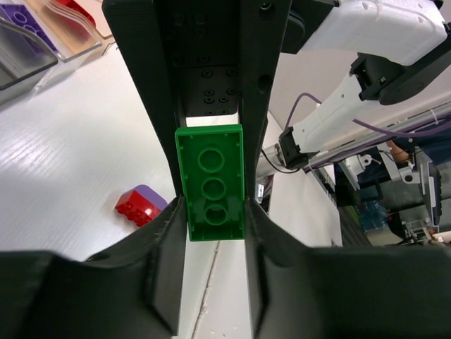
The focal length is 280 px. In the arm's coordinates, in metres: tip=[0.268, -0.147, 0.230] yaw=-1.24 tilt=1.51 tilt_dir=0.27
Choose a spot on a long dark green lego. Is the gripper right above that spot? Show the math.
Long dark green lego: at (208, 150)
Going straight down, the gripper lands at: (215, 204)
Offset right in the picture ≈ -0.023 m
Offset up in the picture ≈ 0.014 m
Picture right, in the arm's axes = (cos(yaw), sin(yaw)) = (cos(-1.24), sin(-1.24)) = (0.325, -0.946)
Picture up, in the arm's axes = (-sin(yaw), cos(yaw)) = (0.946, 0.325)
Move = offset right * picture right + offset up * picture up = -0.023 * (0.325, -0.946) + 0.014 * (0.946, 0.325) = (0.006, 0.026) m
Target = tip + move = (0.268, -0.147) + (0.006, 0.026) = (0.274, -0.121) m
Length of the move = sqrt(0.006^2 + 0.026^2) = 0.027 m
Lined up (within 0.02 m)? 0.027 >= 0.02, so no
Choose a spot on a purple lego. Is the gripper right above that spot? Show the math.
Purple lego: at (143, 190)
Going straight down, the gripper lands at: (215, 204)
Offset right in the picture ≈ 0.066 m, ignoring height (the point only appears left of the landing spot because of the viewpoint)
Offset up in the picture ≈ 0.122 m
Picture right, in the arm's axes = (cos(yaw), sin(yaw)) = (cos(-1.24), sin(-1.24)) = (0.325, -0.946)
Picture up, in the arm's axes = (-sin(yaw), cos(yaw)) = (0.946, 0.325)
Move = offset right * picture right + offset up * picture up = 0.066 * (0.325, -0.946) + 0.122 * (0.946, 0.325) = (0.137, -0.023) m
Target = tip + move = (0.268, -0.147) + (0.137, -0.023) = (0.405, -0.170) m
Length of the move = sqrt(0.137^2 + (-0.023)^2) = 0.139 m
Lined up (within 0.02 m)? 0.139 >= 0.02, so no
